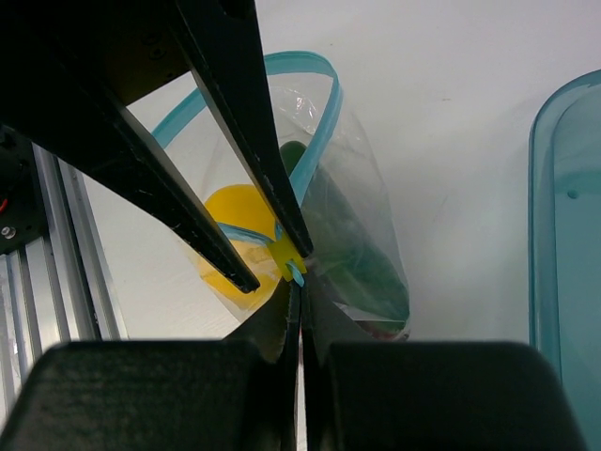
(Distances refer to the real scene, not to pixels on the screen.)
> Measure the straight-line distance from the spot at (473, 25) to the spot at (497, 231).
26.2 cm.
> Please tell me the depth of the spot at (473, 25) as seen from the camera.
42.2 cm.
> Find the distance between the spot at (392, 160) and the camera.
36.5 cm.
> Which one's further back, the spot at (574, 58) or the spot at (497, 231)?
The spot at (574, 58).
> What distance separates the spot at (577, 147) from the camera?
31.9 cm.
